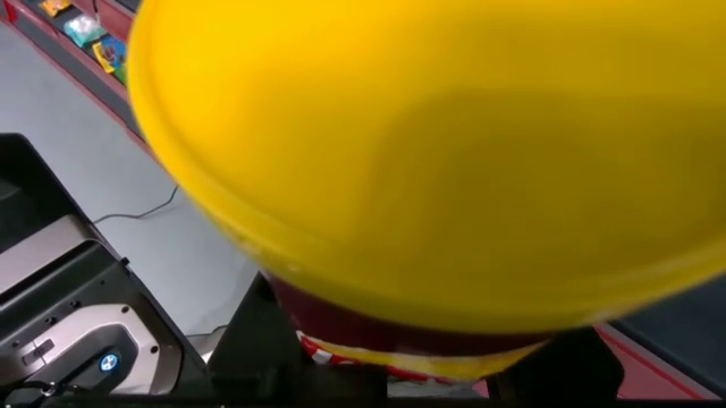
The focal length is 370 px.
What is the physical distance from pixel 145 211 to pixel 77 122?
0.607 metres

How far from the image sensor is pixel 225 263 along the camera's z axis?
1310mm

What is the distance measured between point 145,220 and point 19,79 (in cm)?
109.2

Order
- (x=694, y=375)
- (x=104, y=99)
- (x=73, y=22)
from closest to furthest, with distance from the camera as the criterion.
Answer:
(x=694, y=375), (x=73, y=22), (x=104, y=99)

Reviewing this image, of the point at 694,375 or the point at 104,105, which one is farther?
the point at 104,105

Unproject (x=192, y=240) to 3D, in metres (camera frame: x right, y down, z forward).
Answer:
(-0.622, 0.124, 1.363)

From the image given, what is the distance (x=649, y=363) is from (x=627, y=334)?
0.018 m

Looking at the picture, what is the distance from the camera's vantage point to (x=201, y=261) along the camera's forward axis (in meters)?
1.328

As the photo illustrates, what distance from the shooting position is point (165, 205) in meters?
1.424

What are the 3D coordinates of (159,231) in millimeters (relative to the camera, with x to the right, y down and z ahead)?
(-762, 93, 1397)

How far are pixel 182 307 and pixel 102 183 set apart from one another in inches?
25.56

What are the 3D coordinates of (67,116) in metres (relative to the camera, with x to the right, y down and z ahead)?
(-1.307, -0.407, 1.640)

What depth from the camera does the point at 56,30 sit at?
3.867 ft

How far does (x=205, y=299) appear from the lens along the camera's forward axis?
1274mm

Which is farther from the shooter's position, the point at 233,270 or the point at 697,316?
the point at 233,270

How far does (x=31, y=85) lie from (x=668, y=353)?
7.873 feet

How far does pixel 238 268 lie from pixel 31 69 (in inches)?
60.52

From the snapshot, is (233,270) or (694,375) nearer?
(694,375)

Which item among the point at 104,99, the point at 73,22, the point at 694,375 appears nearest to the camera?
the point at 694,375

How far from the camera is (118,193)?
146.1 cm

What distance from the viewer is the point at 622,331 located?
0.762 feet

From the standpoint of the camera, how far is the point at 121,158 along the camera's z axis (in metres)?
1.517

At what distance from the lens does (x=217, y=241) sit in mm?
1340
